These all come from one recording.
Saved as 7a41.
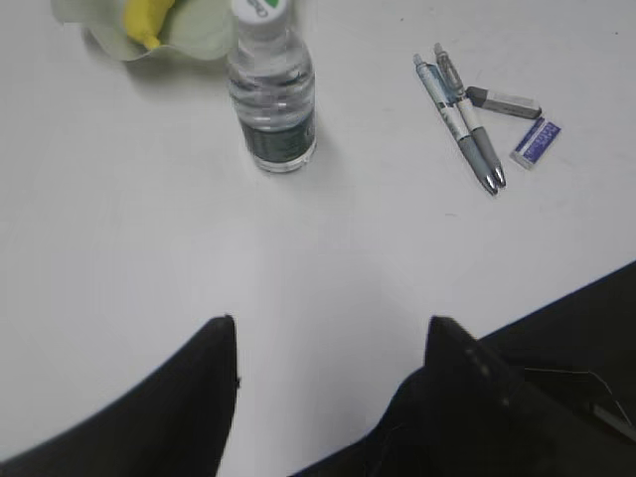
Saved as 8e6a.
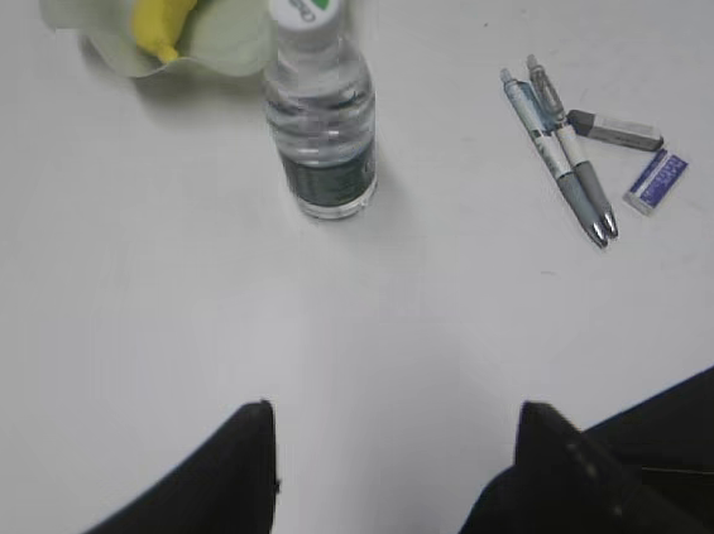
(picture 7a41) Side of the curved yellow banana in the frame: left.
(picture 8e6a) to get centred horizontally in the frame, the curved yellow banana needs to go right.
